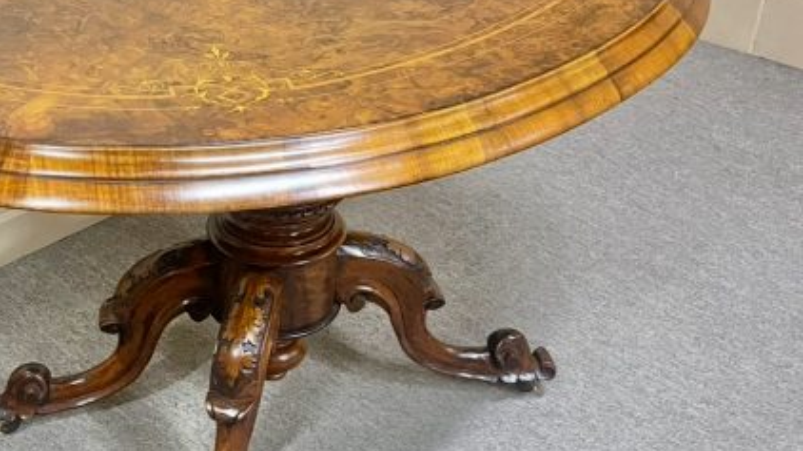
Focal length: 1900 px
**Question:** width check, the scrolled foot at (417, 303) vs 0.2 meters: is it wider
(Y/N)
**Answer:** N

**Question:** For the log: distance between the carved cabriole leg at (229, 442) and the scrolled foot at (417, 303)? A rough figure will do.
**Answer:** Straight line: 0.4 meters.

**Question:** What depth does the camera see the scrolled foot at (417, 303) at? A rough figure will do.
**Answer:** Roughly 2.6 meters.

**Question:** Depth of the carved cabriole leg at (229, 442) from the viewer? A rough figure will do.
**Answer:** Approximately 2.4 meters.

